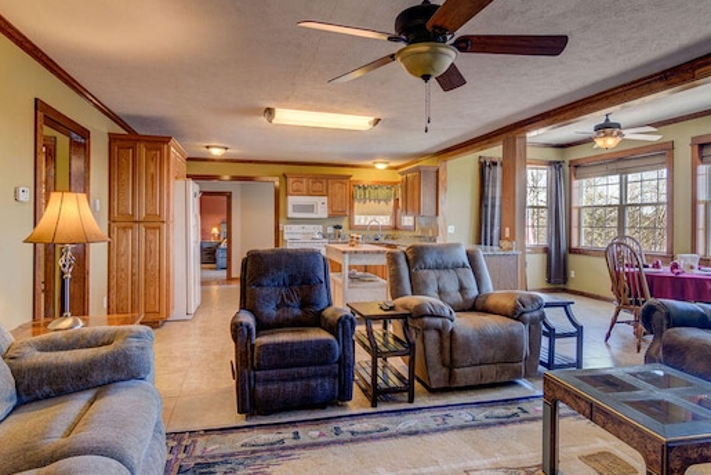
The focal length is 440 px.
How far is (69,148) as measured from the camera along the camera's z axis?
4.45 m

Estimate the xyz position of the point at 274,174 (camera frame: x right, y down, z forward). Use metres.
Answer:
(-1.53, -1.18, 8.42)

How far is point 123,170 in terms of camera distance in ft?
16.7

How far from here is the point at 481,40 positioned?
229 centimetres

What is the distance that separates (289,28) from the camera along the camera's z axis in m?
2.89

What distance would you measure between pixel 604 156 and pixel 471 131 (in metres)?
2.48

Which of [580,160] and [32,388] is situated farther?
[580,160]

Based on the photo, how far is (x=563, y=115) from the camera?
4640 millimetres

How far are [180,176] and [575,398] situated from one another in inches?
212

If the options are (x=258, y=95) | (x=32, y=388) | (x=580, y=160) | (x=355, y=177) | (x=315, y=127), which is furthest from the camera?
(x=355, y=177)

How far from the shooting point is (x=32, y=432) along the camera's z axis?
4.93 feet

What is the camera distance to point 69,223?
2.71 meters

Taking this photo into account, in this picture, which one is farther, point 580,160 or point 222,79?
point 580,160

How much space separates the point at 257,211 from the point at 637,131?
7.28 meters

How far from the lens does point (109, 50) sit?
3284 millimetres

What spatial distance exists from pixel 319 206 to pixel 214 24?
5600 millimetres

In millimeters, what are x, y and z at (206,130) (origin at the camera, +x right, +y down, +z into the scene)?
(-1959, -1409, 5915)

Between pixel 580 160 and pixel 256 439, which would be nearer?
pixel 256 439

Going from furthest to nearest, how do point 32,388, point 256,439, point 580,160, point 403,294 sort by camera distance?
point 580,160 > point 403,294 > point 256,439 > point 32,388

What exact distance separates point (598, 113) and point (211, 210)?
11.0 meters

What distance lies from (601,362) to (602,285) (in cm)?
355

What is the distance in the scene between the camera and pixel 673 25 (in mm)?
2800

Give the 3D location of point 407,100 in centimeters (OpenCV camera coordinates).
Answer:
(53, -139, 449)
